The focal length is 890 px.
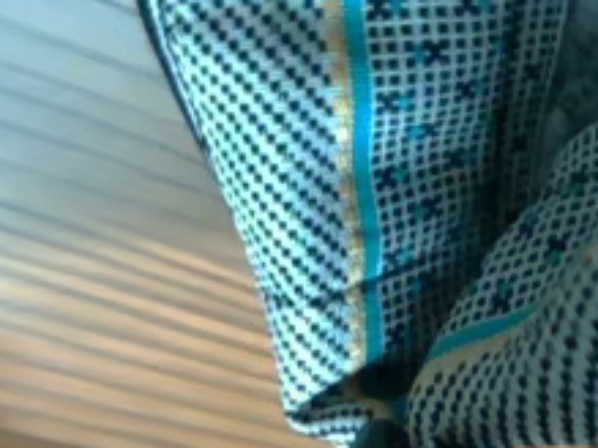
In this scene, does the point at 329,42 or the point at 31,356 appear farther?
the point at 31,356

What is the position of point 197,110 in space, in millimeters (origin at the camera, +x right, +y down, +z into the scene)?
(-11, -13, 101)

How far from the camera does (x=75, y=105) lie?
0.349 feet

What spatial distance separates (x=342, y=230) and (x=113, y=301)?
48 mm

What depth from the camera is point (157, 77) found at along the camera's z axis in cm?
10.3

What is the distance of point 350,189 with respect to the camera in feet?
0.341

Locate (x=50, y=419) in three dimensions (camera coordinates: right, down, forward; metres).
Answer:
(-0.045, 0.035, 0.174)

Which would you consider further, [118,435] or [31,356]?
[118,435]

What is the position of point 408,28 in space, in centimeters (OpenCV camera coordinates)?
(1.2, -2.1, 9.2)

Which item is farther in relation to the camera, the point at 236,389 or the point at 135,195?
the point at 236,389

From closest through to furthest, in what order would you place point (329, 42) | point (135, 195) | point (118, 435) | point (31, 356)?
point (329, 42) → point (135, 195) → point (31, 356) → point (118, 435)

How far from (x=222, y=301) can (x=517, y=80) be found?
0.064 meters

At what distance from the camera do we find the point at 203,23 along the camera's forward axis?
0.304ft

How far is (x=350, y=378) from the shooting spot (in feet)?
0.381

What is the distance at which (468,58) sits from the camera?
0.094 meters

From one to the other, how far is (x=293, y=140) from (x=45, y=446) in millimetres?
109

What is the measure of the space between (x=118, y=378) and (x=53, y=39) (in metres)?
0.079

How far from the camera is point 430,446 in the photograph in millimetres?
93

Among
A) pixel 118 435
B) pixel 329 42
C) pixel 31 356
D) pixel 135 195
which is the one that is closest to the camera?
pixel 329 42

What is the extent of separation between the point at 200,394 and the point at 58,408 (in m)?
0.025

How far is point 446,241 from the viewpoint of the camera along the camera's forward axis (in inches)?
4.24

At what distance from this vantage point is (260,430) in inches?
7.09

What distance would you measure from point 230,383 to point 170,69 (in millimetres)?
79
